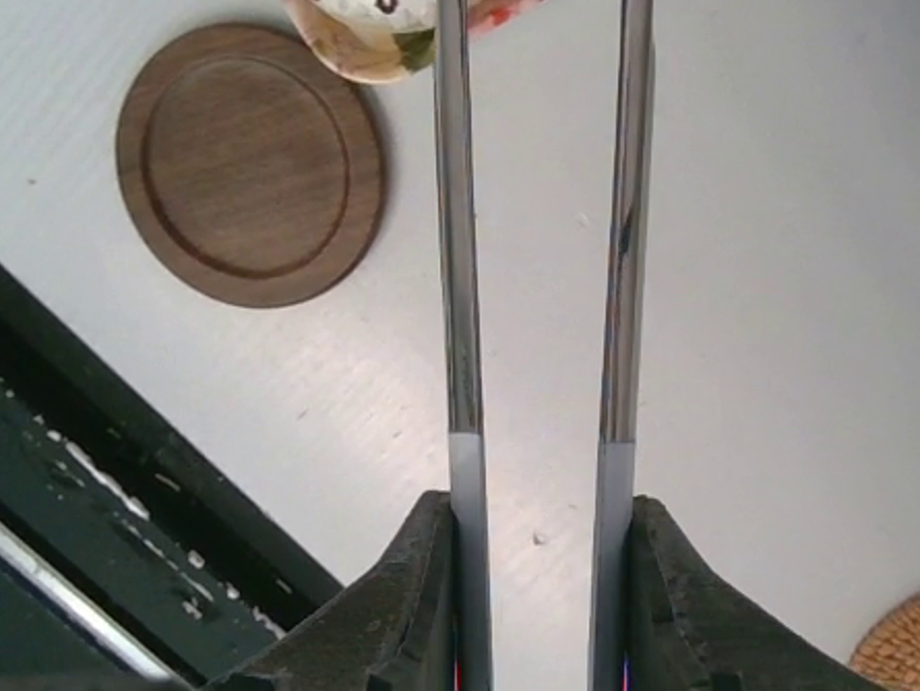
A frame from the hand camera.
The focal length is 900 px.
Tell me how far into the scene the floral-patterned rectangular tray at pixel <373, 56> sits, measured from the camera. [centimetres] ~26.6 cm
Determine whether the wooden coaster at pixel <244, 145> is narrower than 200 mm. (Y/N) Y
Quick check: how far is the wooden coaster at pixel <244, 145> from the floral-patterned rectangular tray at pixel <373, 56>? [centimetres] ~5.4 cm
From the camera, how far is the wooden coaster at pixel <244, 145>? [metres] ~0.285 m
